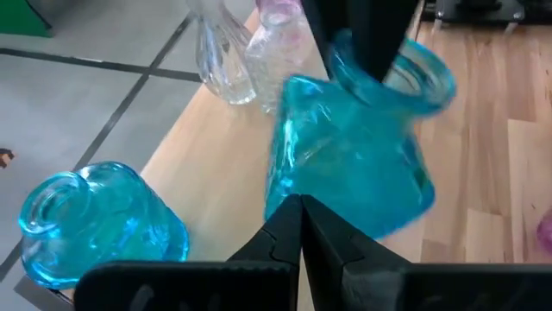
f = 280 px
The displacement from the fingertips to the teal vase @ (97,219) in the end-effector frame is 4.0 inches left, 0.8 inches down and 0.9 inches forward.
